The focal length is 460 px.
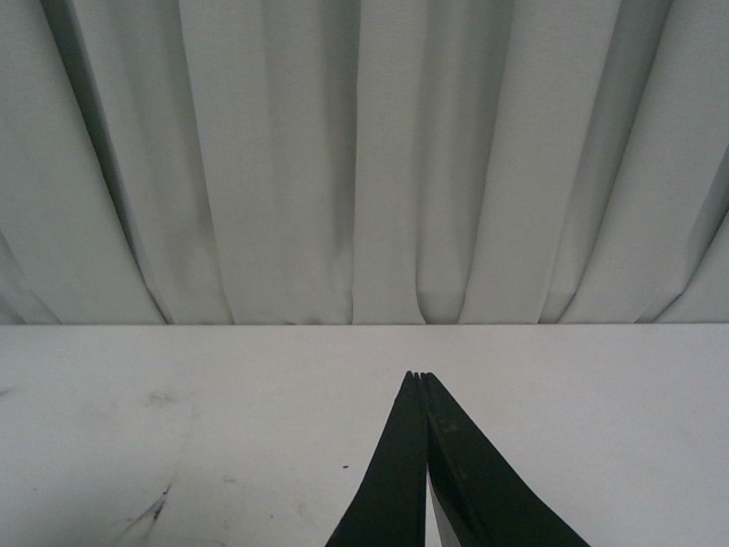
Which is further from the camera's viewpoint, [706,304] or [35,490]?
[706,304]

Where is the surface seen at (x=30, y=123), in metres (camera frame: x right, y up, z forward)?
(-0.301, 0.139, 0.403)

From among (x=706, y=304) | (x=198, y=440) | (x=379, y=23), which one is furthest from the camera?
(x=706, y=304)

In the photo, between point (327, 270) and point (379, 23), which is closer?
point (379, 23)

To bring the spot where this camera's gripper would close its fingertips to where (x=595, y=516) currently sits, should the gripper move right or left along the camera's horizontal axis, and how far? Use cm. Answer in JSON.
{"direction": "right", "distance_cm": 17.4}

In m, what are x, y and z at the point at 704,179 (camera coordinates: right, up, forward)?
(0.325, 0.095, 0.430)

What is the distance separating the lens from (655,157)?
0.42 meters

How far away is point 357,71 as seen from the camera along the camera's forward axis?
15.21 inches

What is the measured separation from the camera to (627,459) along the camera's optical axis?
400 millimetres

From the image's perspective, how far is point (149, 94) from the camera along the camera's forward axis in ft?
1.28

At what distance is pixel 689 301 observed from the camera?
0.55m

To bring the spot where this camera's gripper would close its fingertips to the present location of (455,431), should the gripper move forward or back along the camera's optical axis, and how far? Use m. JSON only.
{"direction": "back", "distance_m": 0.024}

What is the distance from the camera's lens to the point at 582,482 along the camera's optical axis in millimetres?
381

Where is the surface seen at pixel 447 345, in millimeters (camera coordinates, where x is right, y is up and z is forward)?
(97, -79, 539)

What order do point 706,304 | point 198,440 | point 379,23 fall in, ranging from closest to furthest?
point 379,23, point 198,440, point 706,304

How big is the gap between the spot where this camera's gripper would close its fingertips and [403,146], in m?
0.33

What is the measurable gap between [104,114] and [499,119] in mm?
346

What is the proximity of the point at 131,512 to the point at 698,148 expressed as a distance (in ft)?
1.91

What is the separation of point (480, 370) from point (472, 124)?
0.26 meters

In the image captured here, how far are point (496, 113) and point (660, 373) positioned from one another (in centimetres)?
33.9

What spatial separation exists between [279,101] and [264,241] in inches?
5.58

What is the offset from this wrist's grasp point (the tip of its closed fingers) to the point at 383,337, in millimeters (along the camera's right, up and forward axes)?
(14, -49, 453)

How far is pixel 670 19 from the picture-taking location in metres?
0.36

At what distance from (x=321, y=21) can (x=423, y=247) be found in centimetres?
23.8

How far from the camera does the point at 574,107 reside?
389 mm

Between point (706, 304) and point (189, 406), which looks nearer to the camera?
point (189, 406)

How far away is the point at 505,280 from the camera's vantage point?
51.4cm
